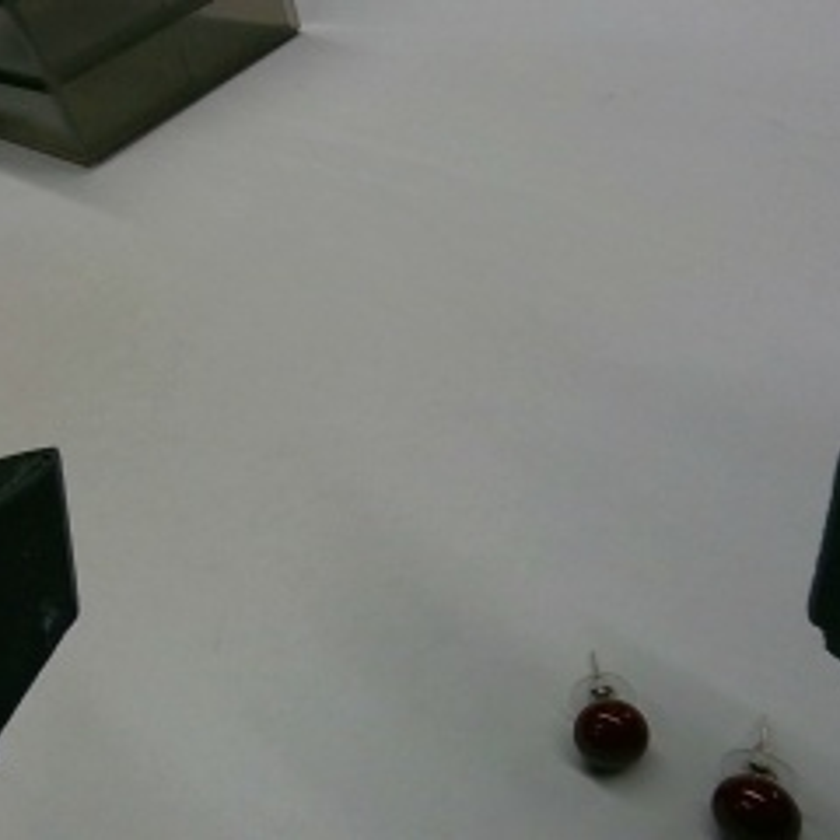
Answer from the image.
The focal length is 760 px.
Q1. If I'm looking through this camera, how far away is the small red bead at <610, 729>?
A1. 11.9 cm.

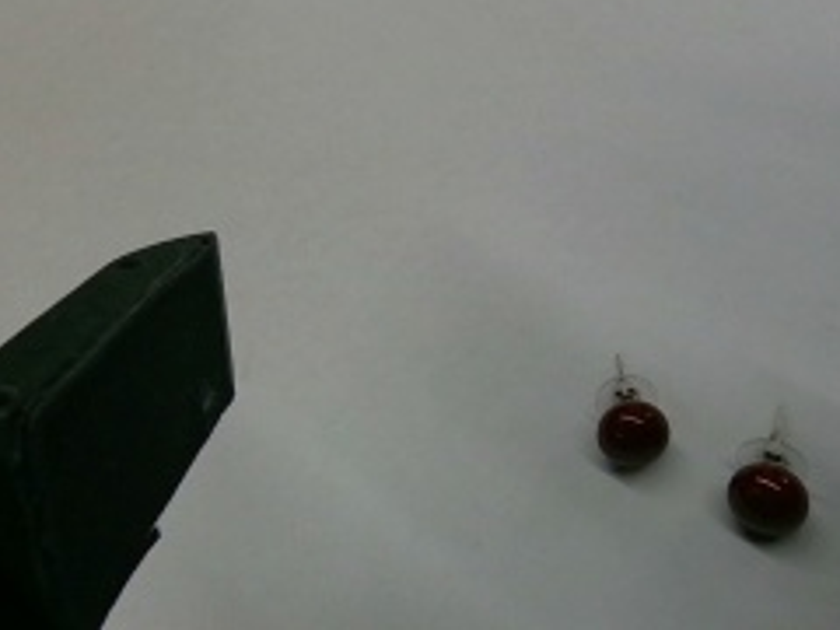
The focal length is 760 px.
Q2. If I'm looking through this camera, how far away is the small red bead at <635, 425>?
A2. 12.1 cm.

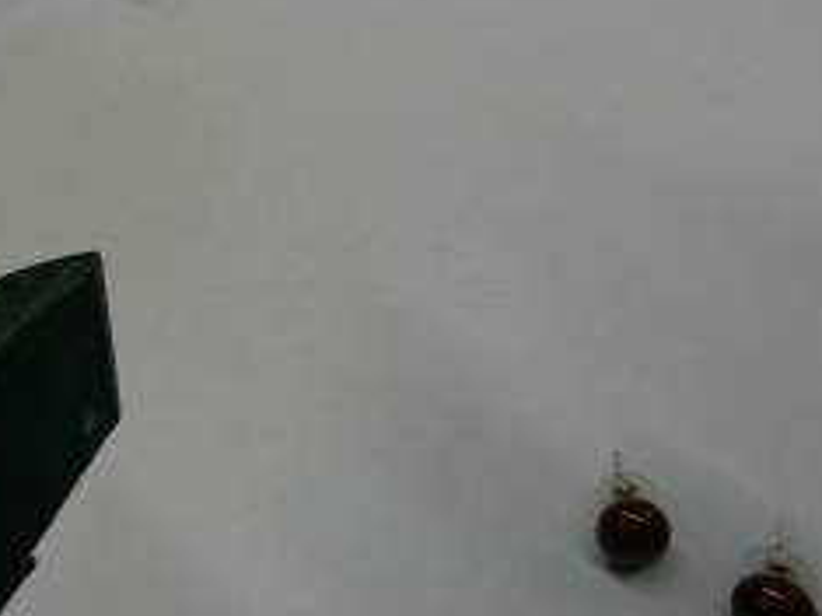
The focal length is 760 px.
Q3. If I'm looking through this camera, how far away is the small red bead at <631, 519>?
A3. 12.1 cm.

